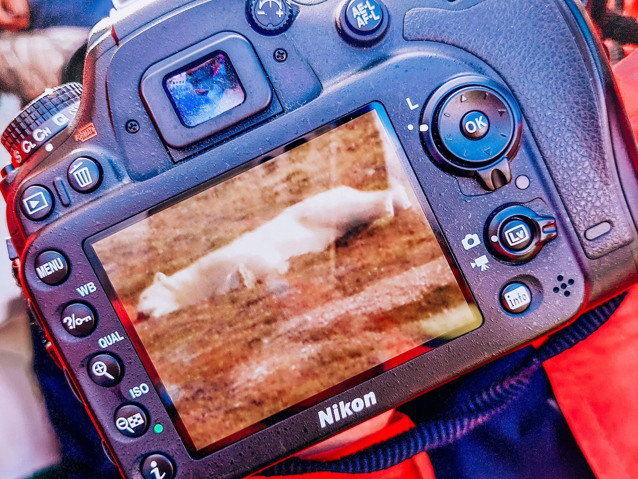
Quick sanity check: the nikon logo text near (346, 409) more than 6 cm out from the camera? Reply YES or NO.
YES
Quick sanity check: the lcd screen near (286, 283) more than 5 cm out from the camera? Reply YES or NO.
YES
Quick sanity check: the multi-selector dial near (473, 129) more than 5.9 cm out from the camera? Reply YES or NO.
YES
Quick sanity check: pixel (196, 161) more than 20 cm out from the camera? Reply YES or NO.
NO
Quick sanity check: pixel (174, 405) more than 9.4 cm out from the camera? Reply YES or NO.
YES
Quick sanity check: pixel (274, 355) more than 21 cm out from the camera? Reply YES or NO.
NO
